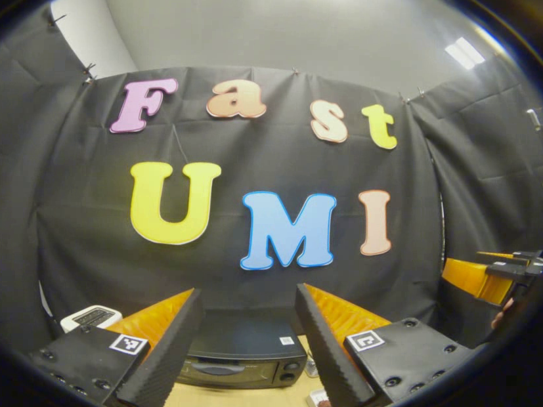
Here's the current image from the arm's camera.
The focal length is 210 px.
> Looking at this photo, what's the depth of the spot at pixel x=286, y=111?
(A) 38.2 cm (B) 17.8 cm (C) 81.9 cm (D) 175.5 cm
(C) 81.9 cm
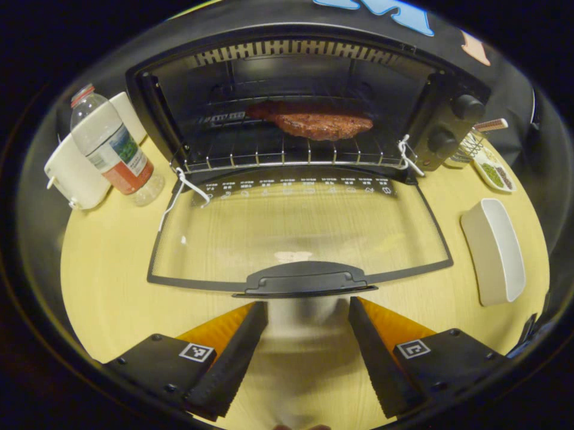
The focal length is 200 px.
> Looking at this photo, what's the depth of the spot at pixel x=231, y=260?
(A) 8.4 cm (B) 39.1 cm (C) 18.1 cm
(C) 18.1 cm
